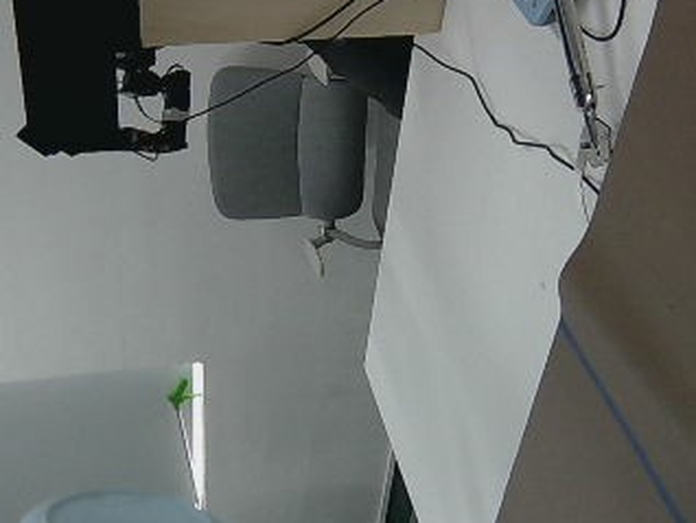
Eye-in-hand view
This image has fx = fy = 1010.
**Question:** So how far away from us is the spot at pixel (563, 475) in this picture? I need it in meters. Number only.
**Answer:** 0.875

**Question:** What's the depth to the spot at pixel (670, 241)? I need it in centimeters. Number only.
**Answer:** 68.4

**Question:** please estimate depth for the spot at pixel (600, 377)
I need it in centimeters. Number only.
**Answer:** 79.4

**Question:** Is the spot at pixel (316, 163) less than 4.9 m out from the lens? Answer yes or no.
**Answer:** Yes.

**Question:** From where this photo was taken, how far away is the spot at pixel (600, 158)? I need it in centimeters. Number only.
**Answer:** 93.0

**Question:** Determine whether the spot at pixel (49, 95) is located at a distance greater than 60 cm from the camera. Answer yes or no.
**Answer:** Yes.

